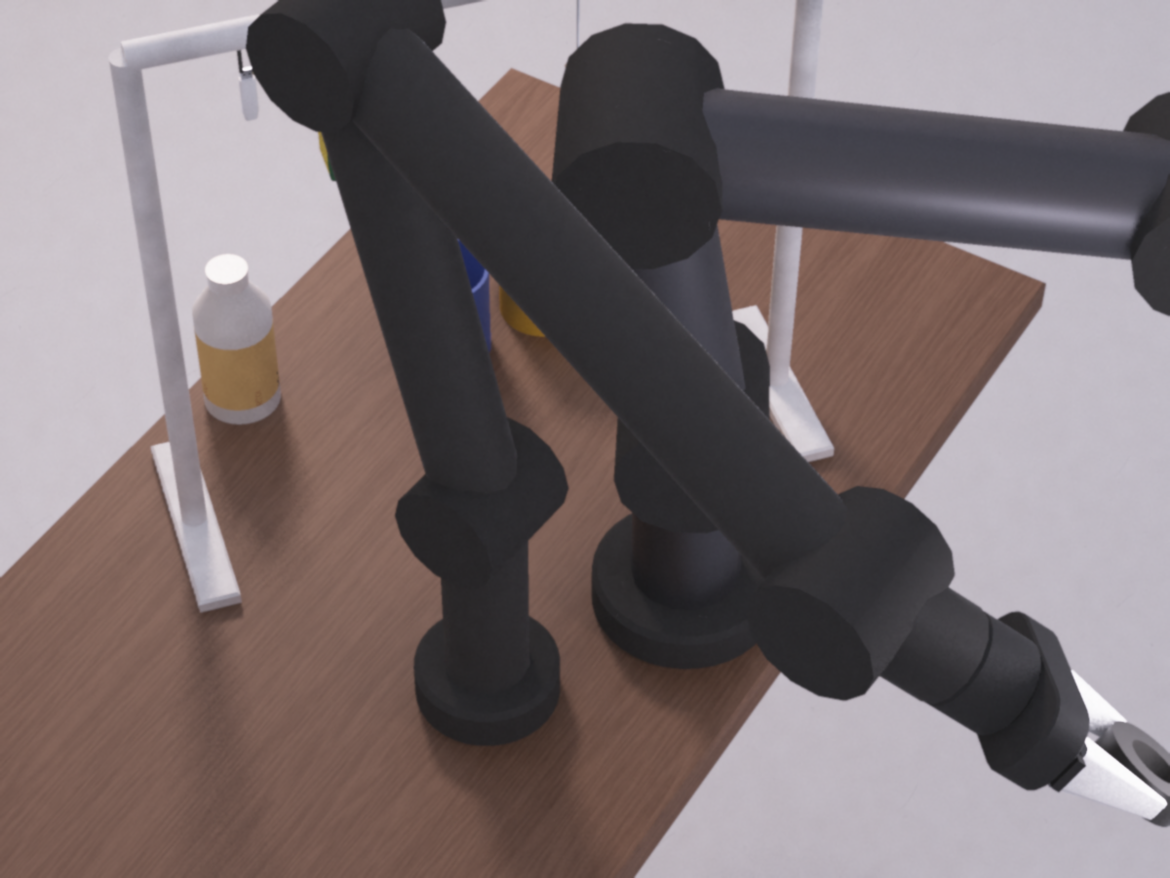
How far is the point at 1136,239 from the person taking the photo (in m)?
1.570

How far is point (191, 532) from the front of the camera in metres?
1.890

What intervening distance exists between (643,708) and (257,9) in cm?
187.3

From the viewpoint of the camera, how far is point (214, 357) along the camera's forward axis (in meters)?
1.931

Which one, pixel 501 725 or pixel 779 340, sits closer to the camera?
pixel 501 725

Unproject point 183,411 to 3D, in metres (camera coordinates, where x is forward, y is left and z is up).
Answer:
(1.807, 0.276, 0.019)

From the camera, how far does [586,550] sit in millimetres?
1897

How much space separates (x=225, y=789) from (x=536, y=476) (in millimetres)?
314

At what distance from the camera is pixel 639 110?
4.943 ft

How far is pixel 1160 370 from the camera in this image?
3013 millimetres

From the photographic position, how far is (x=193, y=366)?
118.26 inches

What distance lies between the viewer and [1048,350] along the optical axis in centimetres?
303.3

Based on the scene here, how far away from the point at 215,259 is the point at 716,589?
17.31 inches

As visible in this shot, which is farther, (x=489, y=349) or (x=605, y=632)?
(x=489, y=349)

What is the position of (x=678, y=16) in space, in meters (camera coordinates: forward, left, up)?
(3.449, -0.122, 0.555)

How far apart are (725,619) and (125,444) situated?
1.272m

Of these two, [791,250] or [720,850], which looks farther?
[720,850]
